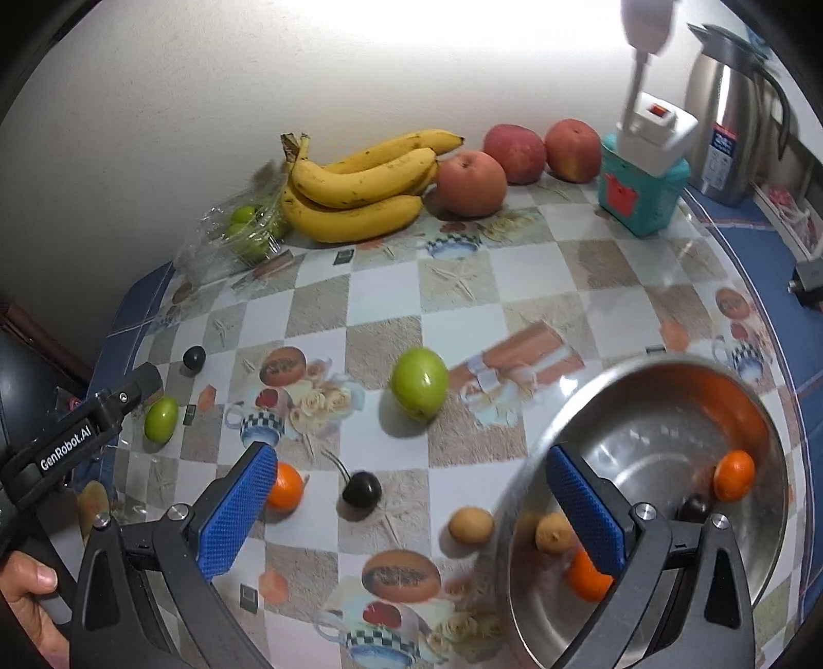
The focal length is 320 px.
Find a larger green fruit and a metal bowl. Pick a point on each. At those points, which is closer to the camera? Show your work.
Larger green fruit: at (421, 374), depth ≈ 19.9 cm
Metal bowl: at (656, 423), depth ≈ 17.0 cm
Depths: 17.0 < 19.9
Closer: metal bowl
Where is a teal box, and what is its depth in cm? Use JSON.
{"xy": [641, 200], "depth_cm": 21.0}
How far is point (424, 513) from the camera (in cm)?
19.0
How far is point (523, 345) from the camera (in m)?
0.226
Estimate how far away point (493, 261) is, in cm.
26.9
